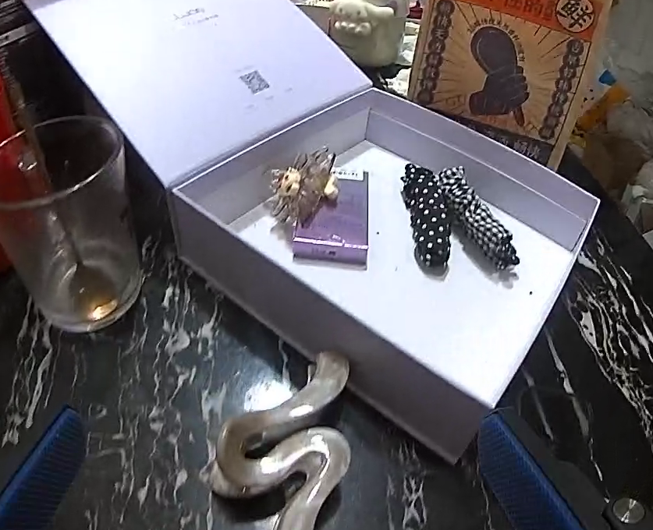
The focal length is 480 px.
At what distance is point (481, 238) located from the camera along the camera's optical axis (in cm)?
33.0

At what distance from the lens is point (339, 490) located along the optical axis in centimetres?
22.1

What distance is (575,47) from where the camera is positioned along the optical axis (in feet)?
1.077

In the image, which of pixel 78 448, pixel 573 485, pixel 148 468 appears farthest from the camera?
pixel 148 468

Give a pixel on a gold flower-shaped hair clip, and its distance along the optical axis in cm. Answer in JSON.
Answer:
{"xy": [303, 191], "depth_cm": 32.5}

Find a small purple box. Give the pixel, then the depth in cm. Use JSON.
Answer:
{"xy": [335, 230], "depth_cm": 32.9}

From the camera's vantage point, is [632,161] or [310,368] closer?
[310,368]

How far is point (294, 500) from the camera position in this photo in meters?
0.184

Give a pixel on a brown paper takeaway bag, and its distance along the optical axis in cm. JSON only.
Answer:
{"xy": [506, 31], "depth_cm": 34.1}

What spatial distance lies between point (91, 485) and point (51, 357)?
3.54 inches

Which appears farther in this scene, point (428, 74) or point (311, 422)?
point (428, 74)

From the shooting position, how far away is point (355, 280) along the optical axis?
12.53 inches

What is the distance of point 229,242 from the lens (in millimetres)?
267

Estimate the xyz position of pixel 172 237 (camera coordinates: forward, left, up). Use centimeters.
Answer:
(33.7, 11.2, 2.0)

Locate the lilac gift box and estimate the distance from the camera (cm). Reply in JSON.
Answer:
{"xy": [389, 358], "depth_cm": 22.7}

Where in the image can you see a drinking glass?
(58, 226)

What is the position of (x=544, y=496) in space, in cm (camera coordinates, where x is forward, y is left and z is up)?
(7.8, -4.3, -4.4)

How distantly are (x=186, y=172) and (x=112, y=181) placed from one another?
7.5cm

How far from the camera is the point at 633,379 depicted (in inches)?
11.09

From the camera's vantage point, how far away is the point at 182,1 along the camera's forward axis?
34.8 centimetres

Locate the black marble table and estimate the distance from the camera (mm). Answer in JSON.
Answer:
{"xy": [140, 522], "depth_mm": 196}

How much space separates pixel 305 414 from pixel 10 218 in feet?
0.556

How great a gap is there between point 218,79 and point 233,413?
0.772 ft
